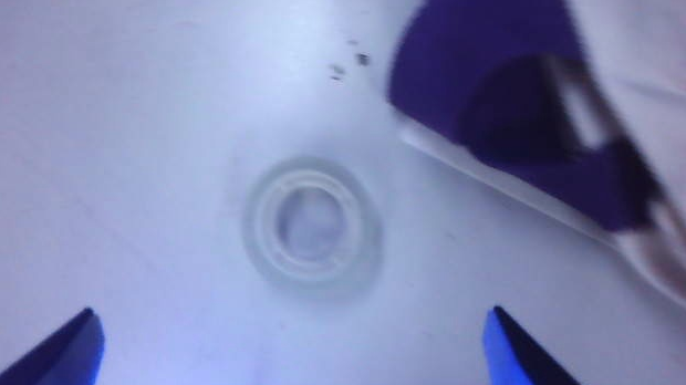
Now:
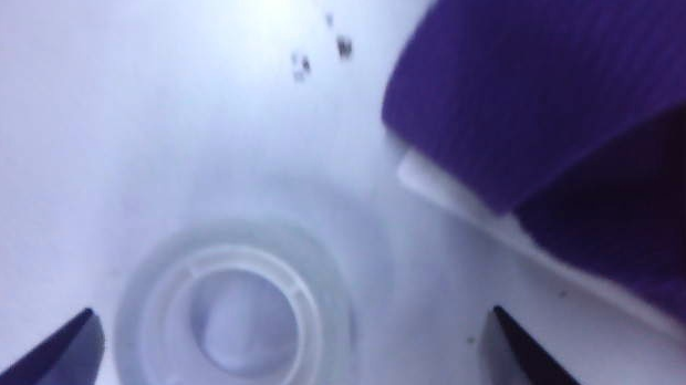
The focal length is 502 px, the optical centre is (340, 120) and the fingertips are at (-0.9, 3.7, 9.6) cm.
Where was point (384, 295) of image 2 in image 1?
[393, 204]
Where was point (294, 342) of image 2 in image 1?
[342, 228]
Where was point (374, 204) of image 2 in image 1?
[384, 152]
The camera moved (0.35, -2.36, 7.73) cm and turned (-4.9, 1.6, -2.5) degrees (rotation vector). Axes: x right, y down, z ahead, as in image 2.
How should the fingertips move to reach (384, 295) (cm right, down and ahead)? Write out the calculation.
Same point in image 1: (393, 204)
Lens distortion: small
With the camera's turn undone = (393, 204) rotated by (4.9, -1.6, 2.5) degrees = (376, 162)
Disparity in y = 162 - 295 = -133 px
Pixels from centre = 162 - 120 = 42 px
Depth = (focal length · move down - pixels from centre · move ahead) / disparity = (502 · (-2.36) - 42 · 7.73) / (-133) = (-1184.72 - 324.66) / (-133) = -1509.38 / (-133) = 11.3 cm
Right of the camera = (x - centre x) · depth / focal length = (384 - 340) · 11.3 / 502 = 1.0 cm
Down from the camera = (y - centre y) · depth / focal length = (295 - 120) · 11.3 / 502 = 3.9 cm
From the fingertips = (right, down, depth) - fingertips = (1.0, 3.9, 11.3) - (-0.9, 3.7, 9.6) = (1.9, 0.2, 1.7) cm
Between the fingers? maybe
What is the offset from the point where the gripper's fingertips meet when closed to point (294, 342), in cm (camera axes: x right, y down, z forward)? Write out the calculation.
Same point in image 1: (342, 228)
Lens distortion: small
With the camera's turn undone = (342, 228) rotated by (4.9, -1.6, 2.5) degrees = (324, 184)
Disparity in y = 184 - 342 = -158 px
Pixels from centre = 184 - 120 = 64 px
Depth = (focal length · move down - pixels from centre · move ahead) / disparity = (502 · (-2.36) - 64 · 7.73) / (-158) = (-1184.72 - 494.72) / (-158) = -1679.44 / (-158) = 10.6 cm
Right of the camera = (x - centre x) · depth / focal length = (294 - 340) · 10.6 / 502 = -1.0 cm
Down from the camera = (y - centre y) · depth / focal length = (342 - 120) · 10.6 / 502 = 4.7 cm
From the fingertips = (right, down, depth) - fingertips = (-1.0, 4.7, 10.6) - (-0.9, 3.7, 9.6) = (-0.1, 1.0, 1.0) cm
Between the fingers? maybe
